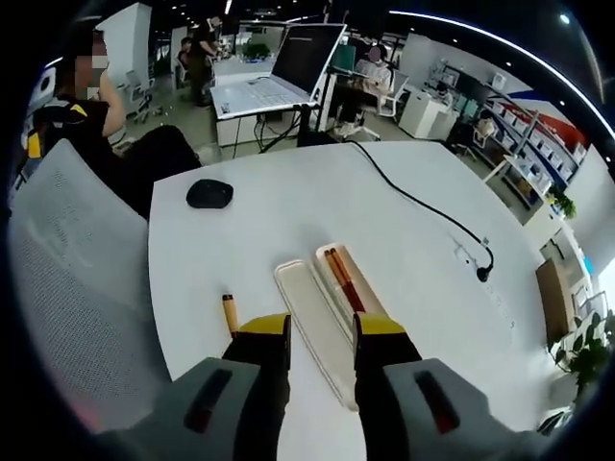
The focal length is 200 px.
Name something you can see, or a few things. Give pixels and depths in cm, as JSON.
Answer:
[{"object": "white table", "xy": [414, 250], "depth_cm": 37.2}, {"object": "open cutlery case", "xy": [327, 303], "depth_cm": 27.6}]

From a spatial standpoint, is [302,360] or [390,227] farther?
[390,227]

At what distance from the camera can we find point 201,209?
346mm

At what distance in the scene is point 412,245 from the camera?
0.380 metres

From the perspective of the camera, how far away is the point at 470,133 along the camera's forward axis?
3.029 metres

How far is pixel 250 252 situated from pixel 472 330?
0.435 m

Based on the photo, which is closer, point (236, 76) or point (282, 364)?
point (282, 364)

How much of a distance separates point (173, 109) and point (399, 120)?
4.200 metres

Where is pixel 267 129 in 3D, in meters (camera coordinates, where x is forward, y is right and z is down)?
(2.154, -0.596, -1.119)

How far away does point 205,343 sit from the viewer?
206mm

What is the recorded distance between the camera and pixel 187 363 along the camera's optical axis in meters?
0.179

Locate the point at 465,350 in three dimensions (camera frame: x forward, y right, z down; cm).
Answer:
(24.1, 26.4, 22.6)

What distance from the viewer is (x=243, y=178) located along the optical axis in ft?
1.385

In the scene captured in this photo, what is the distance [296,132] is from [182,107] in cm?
259.1

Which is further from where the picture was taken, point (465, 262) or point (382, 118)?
point (382, 118)

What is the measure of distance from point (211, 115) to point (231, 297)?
311.2 centimetres

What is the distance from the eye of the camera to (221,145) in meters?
1.860

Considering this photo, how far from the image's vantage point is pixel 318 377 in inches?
8.14
